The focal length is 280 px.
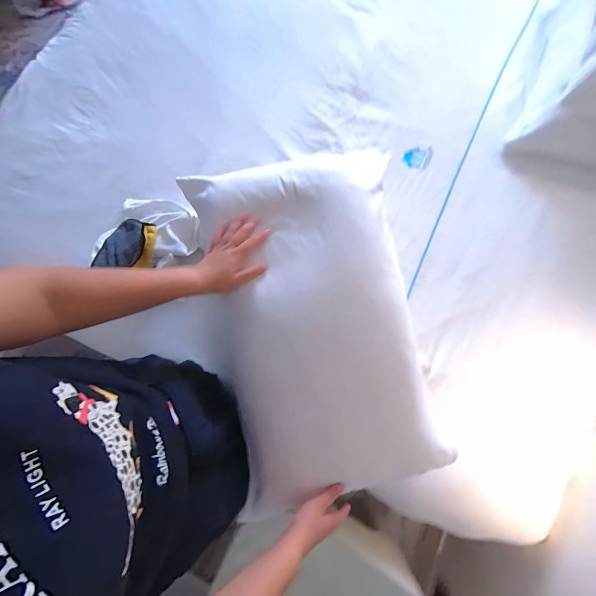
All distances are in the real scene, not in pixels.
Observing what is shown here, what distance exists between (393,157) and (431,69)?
0.948 feet

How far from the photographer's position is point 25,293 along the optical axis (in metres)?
0.332

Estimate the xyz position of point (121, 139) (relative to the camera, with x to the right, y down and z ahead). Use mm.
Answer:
(-496, -453, 808)

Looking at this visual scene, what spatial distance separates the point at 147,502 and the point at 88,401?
12.6 cm

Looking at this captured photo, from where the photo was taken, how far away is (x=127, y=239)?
0.731 meters

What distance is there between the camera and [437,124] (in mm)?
800

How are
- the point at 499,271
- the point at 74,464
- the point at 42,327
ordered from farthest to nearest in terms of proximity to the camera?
the point at 499,271
the point at 42,327
the point at 74,464

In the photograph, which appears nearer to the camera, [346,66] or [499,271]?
[499,271]

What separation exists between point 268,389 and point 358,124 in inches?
31.68

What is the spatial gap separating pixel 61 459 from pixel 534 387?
2.786 ft

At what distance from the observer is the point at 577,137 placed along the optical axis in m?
0.665

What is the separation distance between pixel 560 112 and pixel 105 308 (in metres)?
1.044

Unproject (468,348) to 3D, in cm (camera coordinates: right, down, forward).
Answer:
(44.7, 12.8, 72.6)

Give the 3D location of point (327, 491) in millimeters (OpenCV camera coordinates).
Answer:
(55, 340, 516)

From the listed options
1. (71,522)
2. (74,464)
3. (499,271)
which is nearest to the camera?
(71,522)

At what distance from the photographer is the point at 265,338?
0.599 metres

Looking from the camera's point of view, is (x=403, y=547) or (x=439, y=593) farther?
(x=403, y=547)

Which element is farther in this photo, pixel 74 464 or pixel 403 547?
pixel 403 547

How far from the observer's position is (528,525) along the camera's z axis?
2.054ft

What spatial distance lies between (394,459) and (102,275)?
562mm

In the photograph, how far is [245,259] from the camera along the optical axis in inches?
20.11

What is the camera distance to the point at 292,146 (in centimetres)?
83.8

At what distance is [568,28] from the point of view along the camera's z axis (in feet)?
2.300
